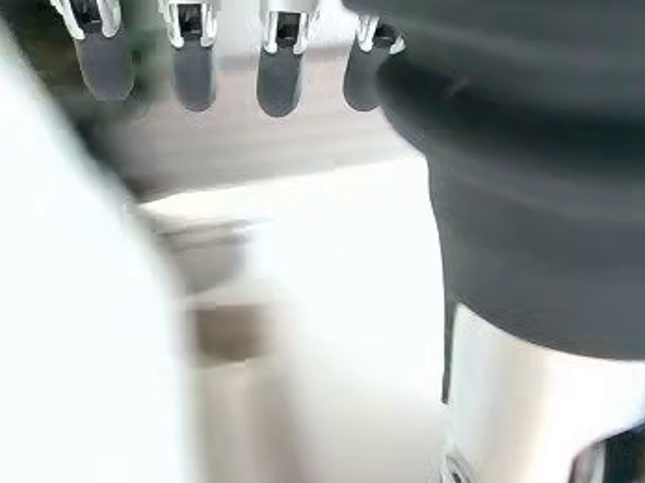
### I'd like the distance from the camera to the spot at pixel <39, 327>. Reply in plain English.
Relative to the camera, the spot at pixel <39, 327> sits at a depth of 62.6 centimeters.

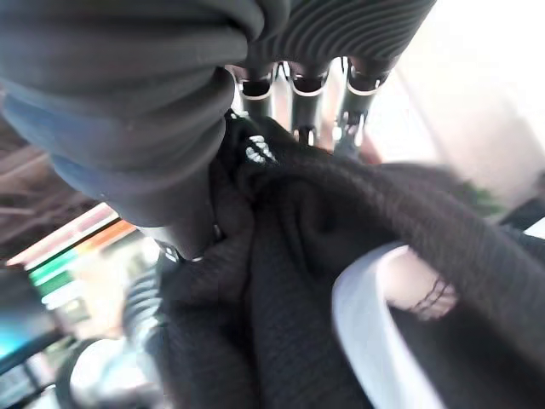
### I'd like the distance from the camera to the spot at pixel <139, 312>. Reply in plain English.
Relative to the camera, the spot at pixel <139, 312> sits at a depth of 12.5 centimeters.

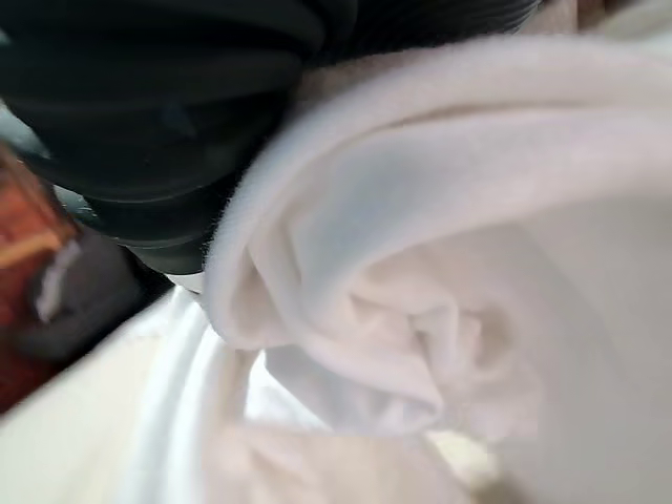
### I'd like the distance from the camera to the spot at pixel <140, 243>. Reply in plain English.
Relative to the camera, the spot at pixel <140, 243> sits at a depth of 7.4 centimeters.

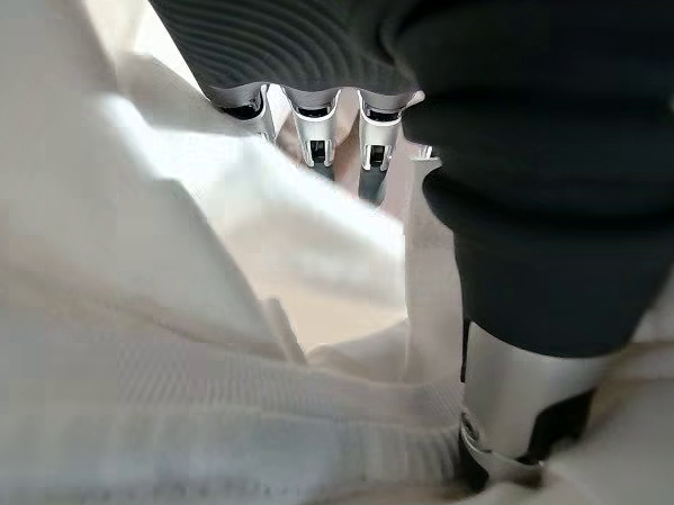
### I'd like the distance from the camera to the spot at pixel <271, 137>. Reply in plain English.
Relative to the camera, the spot at pixel <271, 137> sits at a depth of 14.3 centimeters.

